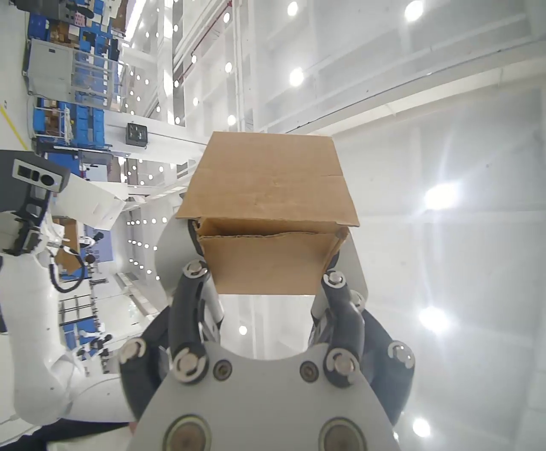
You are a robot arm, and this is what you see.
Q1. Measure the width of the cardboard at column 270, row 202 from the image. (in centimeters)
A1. about 8.6 cm

